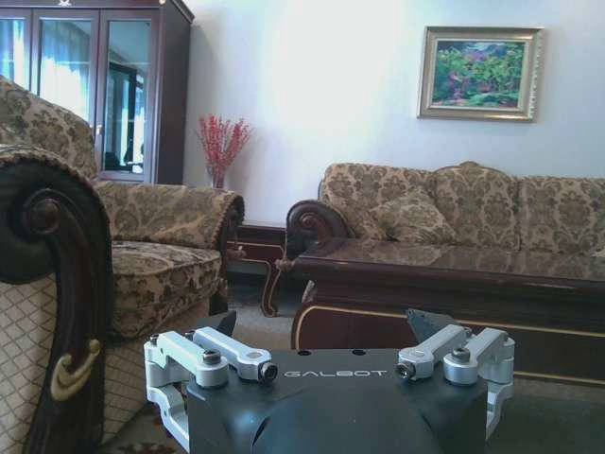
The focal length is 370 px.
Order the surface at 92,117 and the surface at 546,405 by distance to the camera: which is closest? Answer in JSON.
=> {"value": "surface at 546,405"}
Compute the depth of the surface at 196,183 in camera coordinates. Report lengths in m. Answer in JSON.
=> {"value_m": 2.79}
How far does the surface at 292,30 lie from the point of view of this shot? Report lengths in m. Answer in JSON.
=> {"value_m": 2.81}
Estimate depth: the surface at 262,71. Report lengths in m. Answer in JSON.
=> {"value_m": 2.85}
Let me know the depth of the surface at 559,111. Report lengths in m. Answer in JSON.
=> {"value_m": 2.59}
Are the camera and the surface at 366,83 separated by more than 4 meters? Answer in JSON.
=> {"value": false}
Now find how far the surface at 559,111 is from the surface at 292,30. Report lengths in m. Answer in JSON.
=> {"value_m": 2.01}
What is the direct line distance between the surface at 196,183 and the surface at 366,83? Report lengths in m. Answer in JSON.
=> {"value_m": 1.47}
